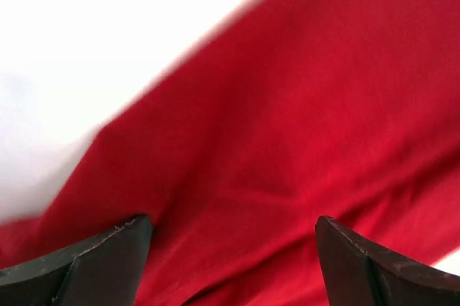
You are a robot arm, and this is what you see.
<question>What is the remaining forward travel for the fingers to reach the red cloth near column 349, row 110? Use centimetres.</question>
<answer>Close to 4.0 cm.</answer>
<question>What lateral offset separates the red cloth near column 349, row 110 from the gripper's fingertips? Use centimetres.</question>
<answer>Should be 5.7 cm right.</answer>
